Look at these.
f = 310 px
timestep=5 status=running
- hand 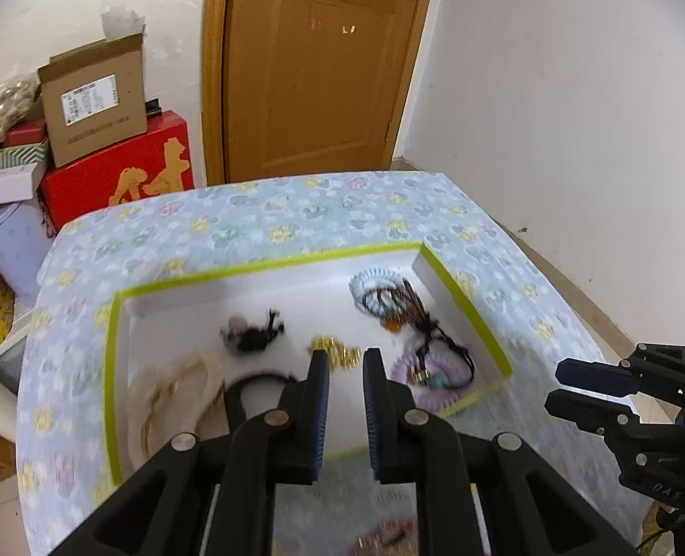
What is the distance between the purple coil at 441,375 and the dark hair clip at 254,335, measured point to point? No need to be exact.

14 cm.

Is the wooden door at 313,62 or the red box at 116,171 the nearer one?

The red box.

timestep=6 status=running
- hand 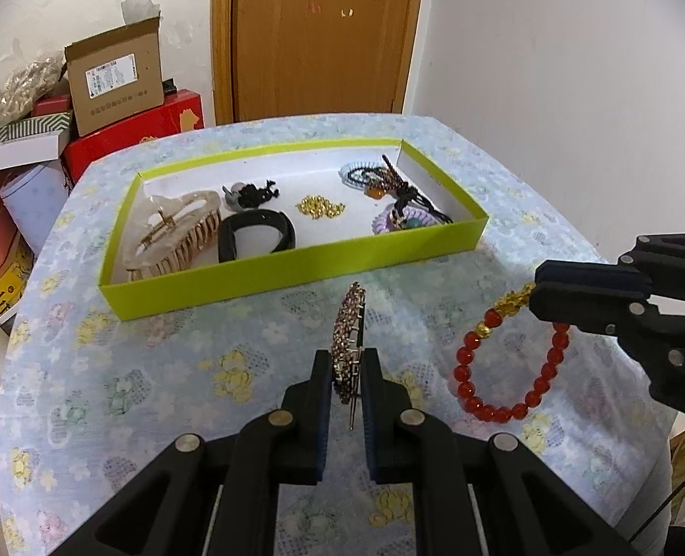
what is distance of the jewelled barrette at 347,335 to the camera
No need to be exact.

12 cm.

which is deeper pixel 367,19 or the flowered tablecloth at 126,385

Pixel 367,19.

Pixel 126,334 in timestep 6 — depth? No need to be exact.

16 cm.

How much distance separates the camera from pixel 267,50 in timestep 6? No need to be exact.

76 cm.

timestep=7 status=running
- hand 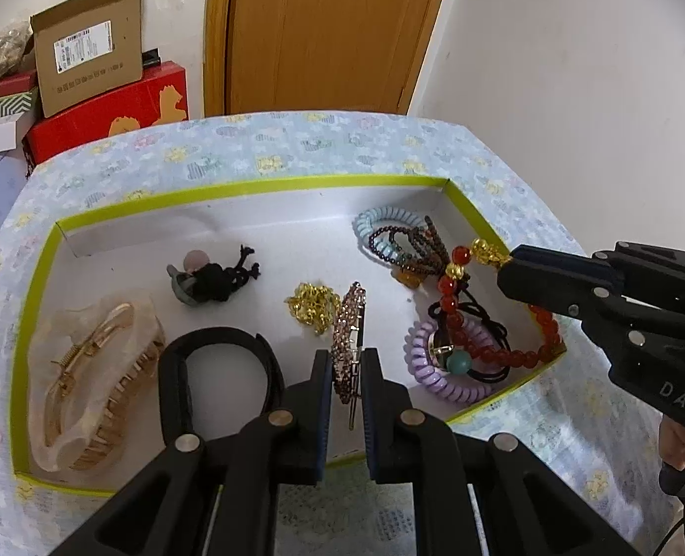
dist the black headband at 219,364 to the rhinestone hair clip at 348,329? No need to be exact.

6 cm.

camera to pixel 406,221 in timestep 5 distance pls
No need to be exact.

36 cm.

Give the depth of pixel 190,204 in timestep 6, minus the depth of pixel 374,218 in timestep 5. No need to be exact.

-16 cm.

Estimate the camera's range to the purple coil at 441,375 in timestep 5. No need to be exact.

21 cm.

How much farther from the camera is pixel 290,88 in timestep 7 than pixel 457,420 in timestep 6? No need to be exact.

70 cm.

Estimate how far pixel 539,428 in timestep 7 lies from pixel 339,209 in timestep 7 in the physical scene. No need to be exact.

19 cm.

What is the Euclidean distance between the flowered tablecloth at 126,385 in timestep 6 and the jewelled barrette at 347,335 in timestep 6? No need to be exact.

13 cm.

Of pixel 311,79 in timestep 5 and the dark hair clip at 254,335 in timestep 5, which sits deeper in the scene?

Pixel 311,79 in timestep 5.

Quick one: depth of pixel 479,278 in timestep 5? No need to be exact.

31 cm.

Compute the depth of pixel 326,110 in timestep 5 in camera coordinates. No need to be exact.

101 cm.

